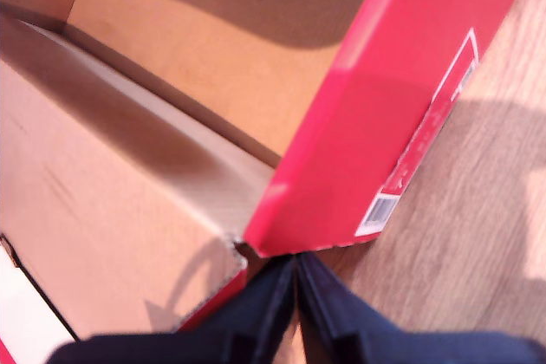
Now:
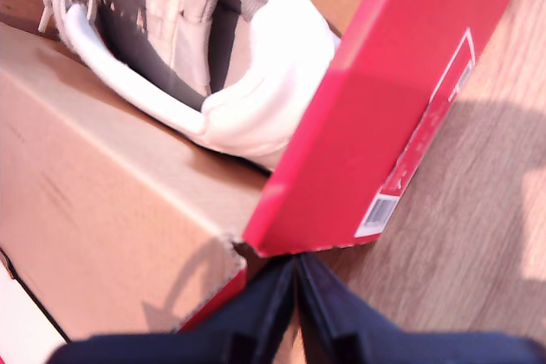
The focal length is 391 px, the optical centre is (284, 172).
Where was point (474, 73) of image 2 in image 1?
[480, 71]
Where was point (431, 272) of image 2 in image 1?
[436, 271]
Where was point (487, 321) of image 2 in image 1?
[493, 320]
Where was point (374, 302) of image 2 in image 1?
[379, 301]
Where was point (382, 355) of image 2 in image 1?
on the gripper
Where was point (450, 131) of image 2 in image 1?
[456, 129]
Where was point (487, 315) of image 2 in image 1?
[493, 314]
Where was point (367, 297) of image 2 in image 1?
[371, 296]
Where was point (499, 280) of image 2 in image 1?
[505, 279]
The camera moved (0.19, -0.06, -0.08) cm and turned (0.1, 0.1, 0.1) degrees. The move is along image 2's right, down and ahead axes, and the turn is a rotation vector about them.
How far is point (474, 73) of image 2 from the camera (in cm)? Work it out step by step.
In image 1: (480, 71)
Lens distortion: small
Without the rotation = (480, 71) rotated by (-0.1, -0.1, -0.1) degrees = (479, 71)
Parallax in x = 479 - 474 = 5 px, too small to triangulate
Depth by eye ~ 18.3 cm
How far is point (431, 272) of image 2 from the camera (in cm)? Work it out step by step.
In image 1: (436, 271)
Lens distortion: small
Without the rotation = (436, 271) rotated by (-0.1, -0.1, -0.1) degrees = (435, 271)
Parallax in x = 435 - 431 = 4 px, too small to triangulate
Depth by eye ~ 18.2 cm
